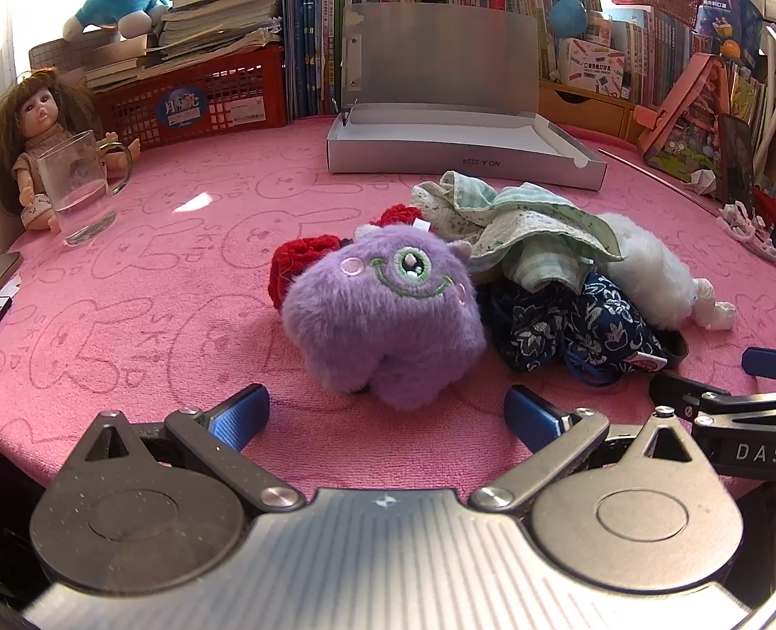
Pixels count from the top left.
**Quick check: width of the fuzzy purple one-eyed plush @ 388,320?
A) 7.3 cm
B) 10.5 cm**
A) 7.3 cm

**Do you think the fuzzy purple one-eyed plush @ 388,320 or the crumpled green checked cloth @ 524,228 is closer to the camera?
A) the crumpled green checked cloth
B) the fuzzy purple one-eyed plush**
B) the fuzzy purple one-eyed plush

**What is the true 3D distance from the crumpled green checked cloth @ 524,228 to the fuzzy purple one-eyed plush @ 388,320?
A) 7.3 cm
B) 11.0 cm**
A) 7.3 cm

